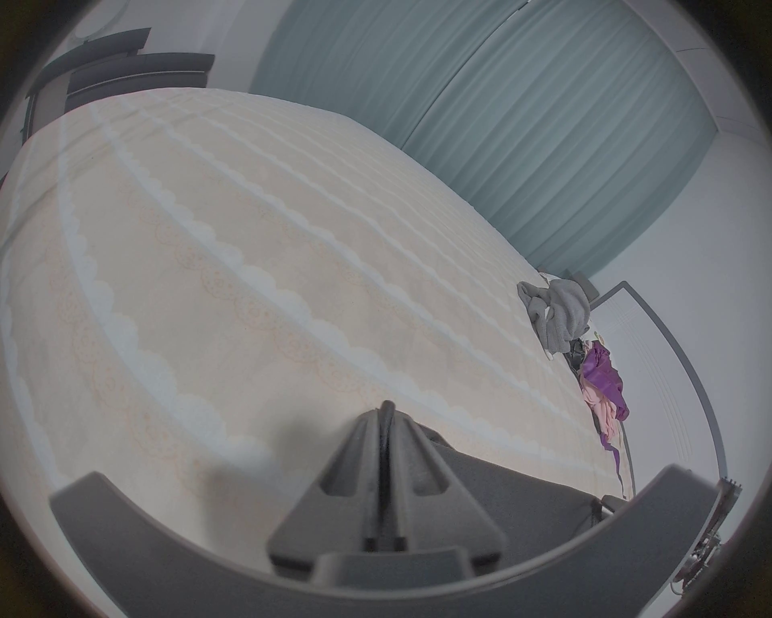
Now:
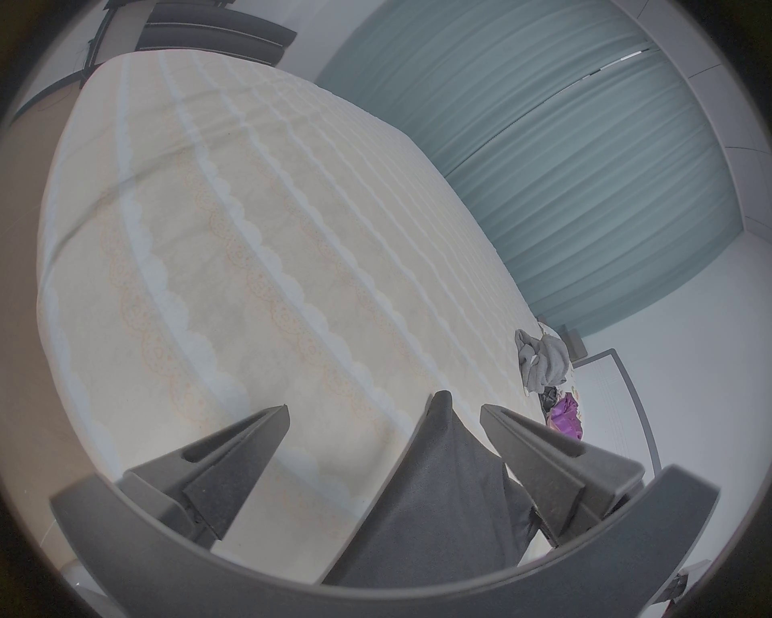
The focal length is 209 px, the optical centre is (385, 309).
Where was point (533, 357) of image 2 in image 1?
[547, 310]
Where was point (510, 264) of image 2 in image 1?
[494, 220]
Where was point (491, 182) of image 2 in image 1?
[451, 141]
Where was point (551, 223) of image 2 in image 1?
[525, 166]
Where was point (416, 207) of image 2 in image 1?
[348, 166]
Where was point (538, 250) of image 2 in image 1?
[519, 198]
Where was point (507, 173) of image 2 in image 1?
[464, 126]
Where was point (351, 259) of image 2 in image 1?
[205, 233]
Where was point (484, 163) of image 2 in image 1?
[437, 123]
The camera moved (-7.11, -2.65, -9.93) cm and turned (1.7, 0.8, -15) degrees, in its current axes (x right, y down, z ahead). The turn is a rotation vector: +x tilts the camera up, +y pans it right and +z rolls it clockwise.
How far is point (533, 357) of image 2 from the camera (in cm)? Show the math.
Same point in image 1: (547, 310)
Lens distortion: too large to triangulate
Depth: about 48.3 cm
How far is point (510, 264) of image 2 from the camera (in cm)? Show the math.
Same point in image 1: (494, 220)
Lens distortion: too large to triangulate
Depth: about 141.6 cm
